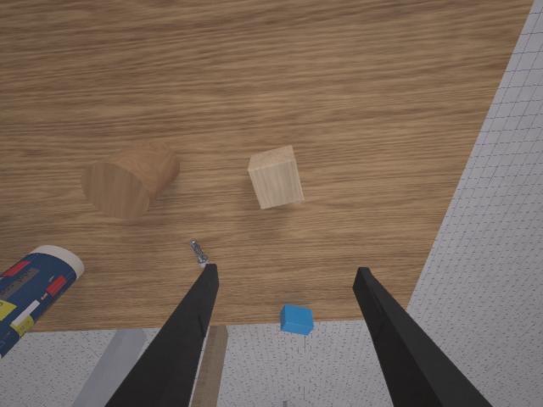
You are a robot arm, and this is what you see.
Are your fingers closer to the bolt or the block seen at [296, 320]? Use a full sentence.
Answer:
Relative to the fingertips, the closer of the bolt and the block seen at [296, 320] is the bolt.
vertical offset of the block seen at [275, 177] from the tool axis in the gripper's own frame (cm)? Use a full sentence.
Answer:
The end-effector-frame vertical offset from the gripper line to the block seen at [275, 177] comes out to 1.6 cm up.
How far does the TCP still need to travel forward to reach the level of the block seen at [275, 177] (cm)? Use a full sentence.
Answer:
The remaining forward travel before the fingers are even with the block seen at [275, 177] is 10.1 cm.
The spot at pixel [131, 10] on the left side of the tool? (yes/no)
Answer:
yes
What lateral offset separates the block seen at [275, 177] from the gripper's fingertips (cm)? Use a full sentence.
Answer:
Seen from the wrist camera, the block seen at [275, 177] is offset from the fingertips by 0.5 cm to the left.
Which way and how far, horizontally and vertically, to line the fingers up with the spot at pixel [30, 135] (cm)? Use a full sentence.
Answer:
Depth aside, aligning with the spot at pixel [30, 135] needs a move of 25.6 cm to the left and 4.5 cm up.
